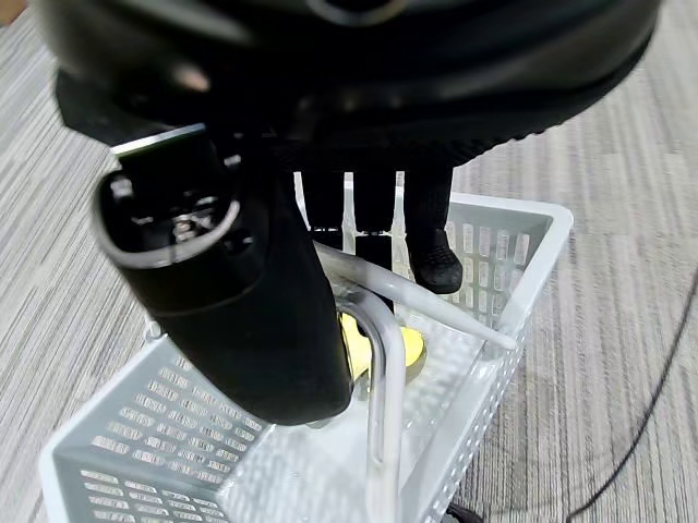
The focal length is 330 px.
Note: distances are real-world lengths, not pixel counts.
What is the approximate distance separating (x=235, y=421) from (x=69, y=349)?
0.778 metres

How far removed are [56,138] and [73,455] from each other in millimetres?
1691

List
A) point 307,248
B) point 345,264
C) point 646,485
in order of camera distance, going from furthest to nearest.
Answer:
point 646,485 → point 345,264 → point 307,248

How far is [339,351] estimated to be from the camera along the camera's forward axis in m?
0.084

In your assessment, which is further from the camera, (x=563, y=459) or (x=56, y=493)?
(x=563, y=459)

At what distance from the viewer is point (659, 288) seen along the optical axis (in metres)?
0.569

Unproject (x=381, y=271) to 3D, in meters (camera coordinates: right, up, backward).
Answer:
(0.011, 0.000, -0.106)

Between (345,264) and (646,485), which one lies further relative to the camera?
(646,485)

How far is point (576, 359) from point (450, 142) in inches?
24.63

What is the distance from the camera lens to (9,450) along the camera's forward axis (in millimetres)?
750

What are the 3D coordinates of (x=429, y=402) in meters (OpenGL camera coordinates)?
(0.092, -0.148, -0.373)

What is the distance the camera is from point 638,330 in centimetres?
54.4

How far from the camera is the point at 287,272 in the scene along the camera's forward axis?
6.2 centimetres

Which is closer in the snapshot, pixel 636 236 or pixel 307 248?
pixel 307 248

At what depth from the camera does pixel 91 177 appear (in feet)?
3.860

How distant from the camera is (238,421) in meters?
0.346

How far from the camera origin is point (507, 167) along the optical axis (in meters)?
0.764

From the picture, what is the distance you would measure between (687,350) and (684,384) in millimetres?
57

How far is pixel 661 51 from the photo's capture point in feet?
2.679

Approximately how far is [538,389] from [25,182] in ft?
5.995

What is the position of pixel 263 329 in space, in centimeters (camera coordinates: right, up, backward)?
(-1.7, -1.1, -6.4)

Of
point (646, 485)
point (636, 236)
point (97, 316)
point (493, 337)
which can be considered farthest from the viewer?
point (97, 316)

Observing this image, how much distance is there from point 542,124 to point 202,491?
0.399m
